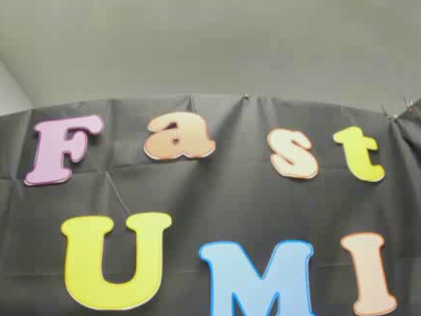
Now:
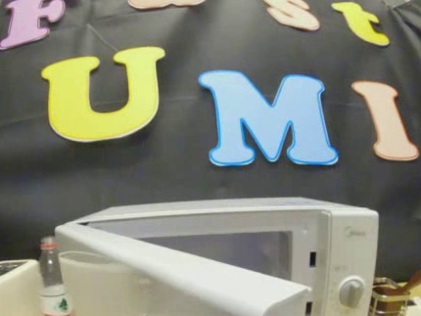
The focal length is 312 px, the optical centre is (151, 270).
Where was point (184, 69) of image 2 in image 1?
[188, 235]
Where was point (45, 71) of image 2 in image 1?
[64, 226]
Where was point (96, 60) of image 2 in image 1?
[110, 221]
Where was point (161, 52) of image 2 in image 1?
[168, 220]
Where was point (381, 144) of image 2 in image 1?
[361, 302]
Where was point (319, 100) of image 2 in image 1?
[307, 265]
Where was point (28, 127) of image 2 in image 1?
[47, 283]
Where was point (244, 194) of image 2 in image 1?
out of view
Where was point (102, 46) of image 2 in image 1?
[117, 203]
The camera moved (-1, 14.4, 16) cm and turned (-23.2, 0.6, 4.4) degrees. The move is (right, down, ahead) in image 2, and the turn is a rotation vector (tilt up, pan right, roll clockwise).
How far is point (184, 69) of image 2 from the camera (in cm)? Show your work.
Match in image 1: (188, 235)
Lens distortion: too large to triangulate
Depth ≈ 68.8 cm
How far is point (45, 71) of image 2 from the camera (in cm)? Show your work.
Match in image 1: (64, 226)
Lens distortion: too large to triangulate
Depth ≈ 69.4 cm
